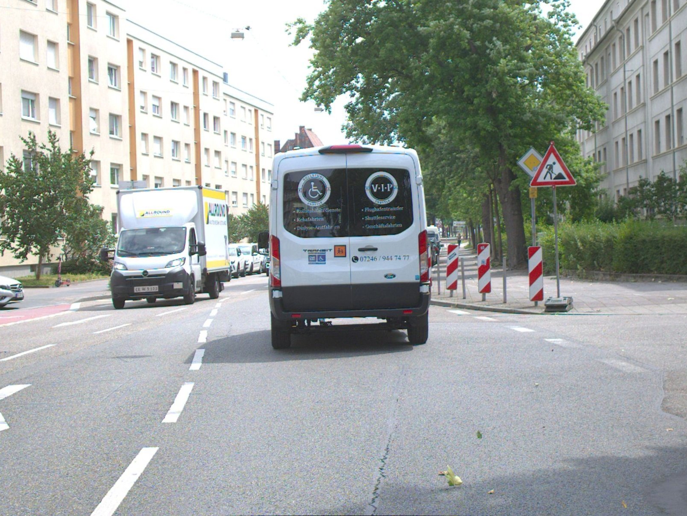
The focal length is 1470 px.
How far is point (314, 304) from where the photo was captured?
17.0m

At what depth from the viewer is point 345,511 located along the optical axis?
26.3ft

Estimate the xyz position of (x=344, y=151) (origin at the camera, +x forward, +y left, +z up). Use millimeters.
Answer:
(17426, -7, 1254)

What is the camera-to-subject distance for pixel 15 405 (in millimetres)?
13358

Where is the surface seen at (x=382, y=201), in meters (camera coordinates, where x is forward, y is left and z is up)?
(17.45, -0.47, 0.67)

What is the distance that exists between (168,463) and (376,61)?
149ft

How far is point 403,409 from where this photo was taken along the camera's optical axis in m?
12.3

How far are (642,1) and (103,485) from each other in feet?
242

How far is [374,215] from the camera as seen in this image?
685 inches

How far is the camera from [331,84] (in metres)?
57.8

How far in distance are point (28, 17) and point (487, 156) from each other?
71.3 feet

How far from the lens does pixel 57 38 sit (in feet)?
232

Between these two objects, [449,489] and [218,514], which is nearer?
[218,514]

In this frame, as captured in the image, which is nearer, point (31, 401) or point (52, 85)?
point (31, 401)

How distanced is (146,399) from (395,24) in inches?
1621

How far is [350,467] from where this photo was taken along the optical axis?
9.44 m

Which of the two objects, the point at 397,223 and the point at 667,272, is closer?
the point at 397,223

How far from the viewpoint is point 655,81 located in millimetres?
78872

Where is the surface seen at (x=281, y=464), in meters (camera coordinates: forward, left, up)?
(9.61, 0.41, -1.33)

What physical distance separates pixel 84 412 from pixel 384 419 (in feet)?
8.85

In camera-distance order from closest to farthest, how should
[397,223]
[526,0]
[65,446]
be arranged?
1. [65,446]
2. [397,223]
3. [526,0]

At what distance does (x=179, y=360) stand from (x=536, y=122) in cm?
3749

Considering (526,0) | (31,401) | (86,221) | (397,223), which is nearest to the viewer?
(31,401)
